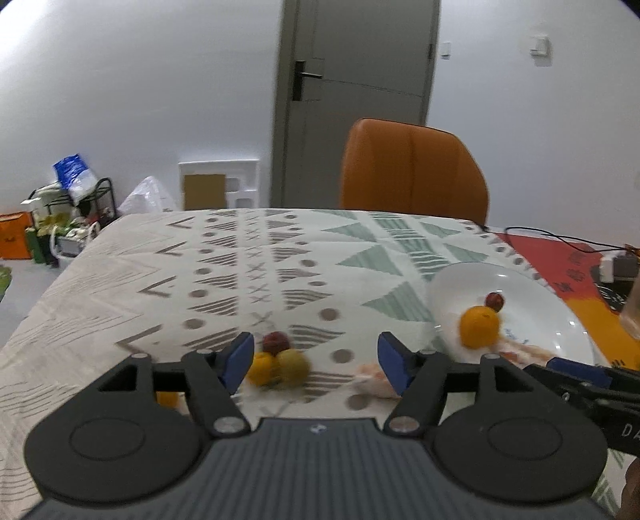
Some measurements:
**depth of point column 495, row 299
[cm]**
Maybe 29 centimeters.

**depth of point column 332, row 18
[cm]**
Maybe 120 centimeters.

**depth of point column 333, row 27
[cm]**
Maybe 123 centimeters.

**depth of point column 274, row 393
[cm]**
Maybe 21 centimeters.

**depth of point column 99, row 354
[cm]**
Maybe 21 centimeters.

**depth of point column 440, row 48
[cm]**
Maybe 129 centimeters.

